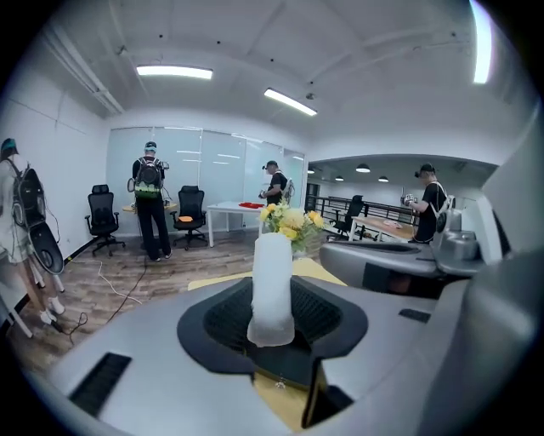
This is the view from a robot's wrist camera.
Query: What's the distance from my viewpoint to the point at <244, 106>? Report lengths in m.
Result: 2.7
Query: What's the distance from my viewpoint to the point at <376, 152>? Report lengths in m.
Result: 2.2
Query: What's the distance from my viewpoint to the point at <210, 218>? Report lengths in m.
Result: 2.1
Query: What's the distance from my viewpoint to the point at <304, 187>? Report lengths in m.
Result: 4.4
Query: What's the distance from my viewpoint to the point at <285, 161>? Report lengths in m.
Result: 3.8
